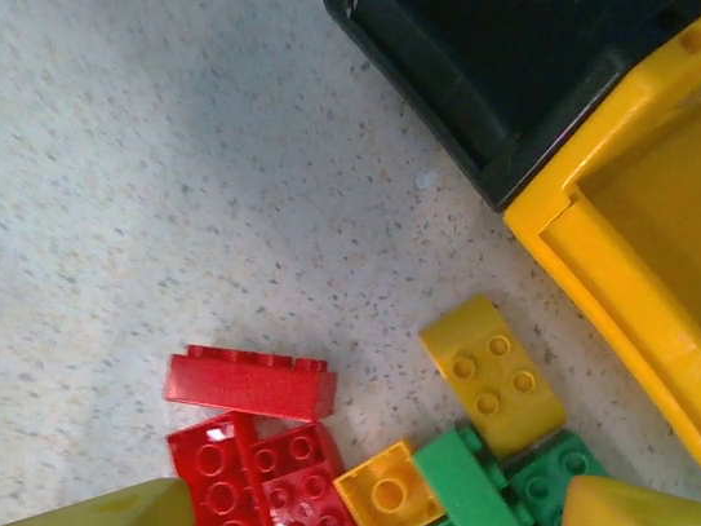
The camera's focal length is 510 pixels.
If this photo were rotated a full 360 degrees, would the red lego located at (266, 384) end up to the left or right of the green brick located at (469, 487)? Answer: left
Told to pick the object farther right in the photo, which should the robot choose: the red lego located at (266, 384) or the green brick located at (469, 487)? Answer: the green brick
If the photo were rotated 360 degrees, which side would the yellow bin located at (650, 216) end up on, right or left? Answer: right
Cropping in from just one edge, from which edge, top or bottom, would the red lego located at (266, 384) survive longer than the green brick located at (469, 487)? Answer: bottom
